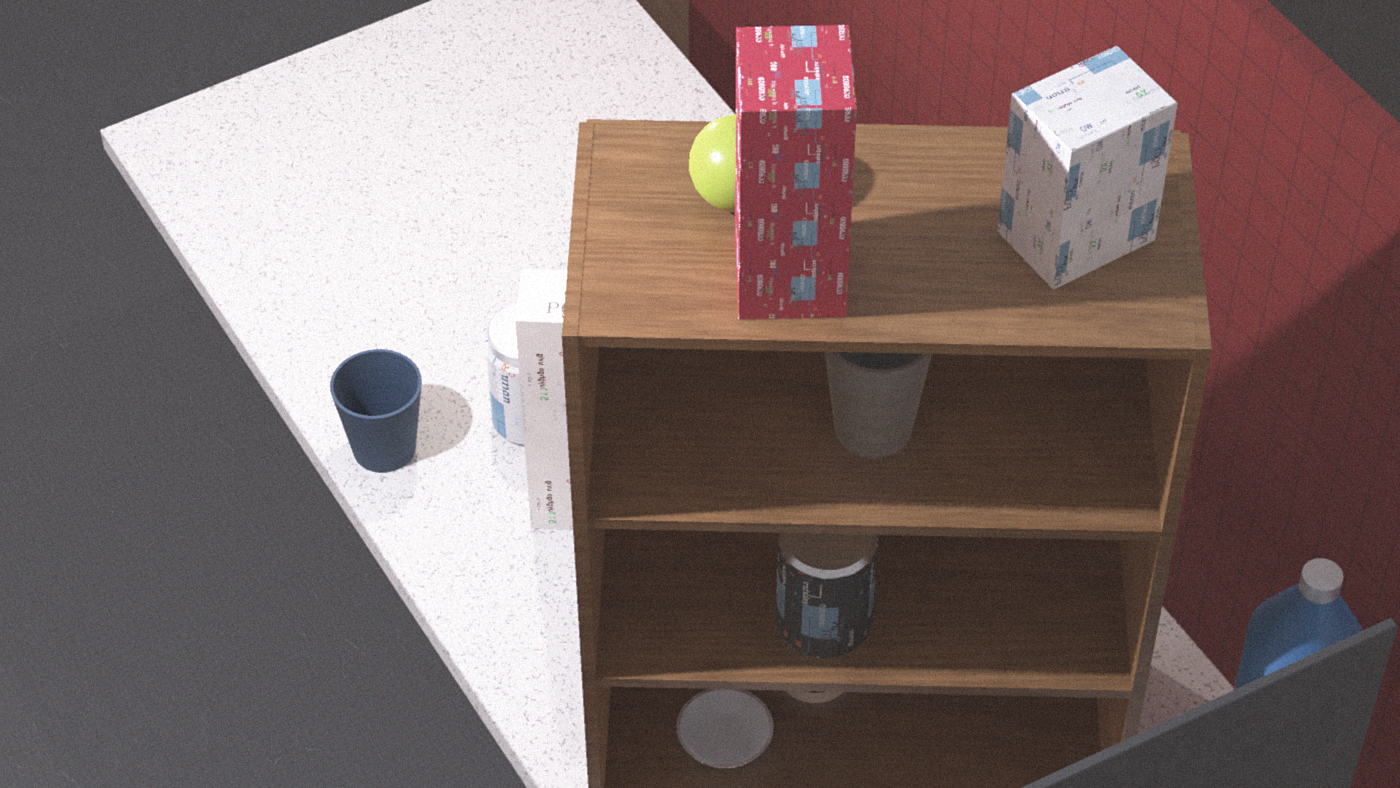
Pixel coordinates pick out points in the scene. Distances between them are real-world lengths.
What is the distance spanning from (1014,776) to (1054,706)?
79mm

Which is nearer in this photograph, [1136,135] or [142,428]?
[1136,135]

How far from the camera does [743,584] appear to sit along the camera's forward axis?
2305 millimetres

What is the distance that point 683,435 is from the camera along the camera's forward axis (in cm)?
214.9

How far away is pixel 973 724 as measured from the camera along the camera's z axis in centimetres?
245.4

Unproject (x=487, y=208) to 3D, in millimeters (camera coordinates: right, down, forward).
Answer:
(-205, -179, 2857)

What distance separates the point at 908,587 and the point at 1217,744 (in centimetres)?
39.1

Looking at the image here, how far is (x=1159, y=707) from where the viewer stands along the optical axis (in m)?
2.477

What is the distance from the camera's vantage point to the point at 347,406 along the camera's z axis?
8.640 ft

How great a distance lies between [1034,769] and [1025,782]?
0.59 inches

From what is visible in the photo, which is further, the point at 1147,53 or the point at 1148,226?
the point at 1147,53

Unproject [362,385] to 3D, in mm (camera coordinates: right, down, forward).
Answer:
(-301, -8, 2639)

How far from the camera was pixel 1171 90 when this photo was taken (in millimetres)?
2452

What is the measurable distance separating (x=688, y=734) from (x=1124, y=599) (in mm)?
386

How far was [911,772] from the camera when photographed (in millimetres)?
2423

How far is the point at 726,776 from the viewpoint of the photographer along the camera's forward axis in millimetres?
2421

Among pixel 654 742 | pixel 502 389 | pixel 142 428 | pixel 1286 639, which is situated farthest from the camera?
pixel 142 428

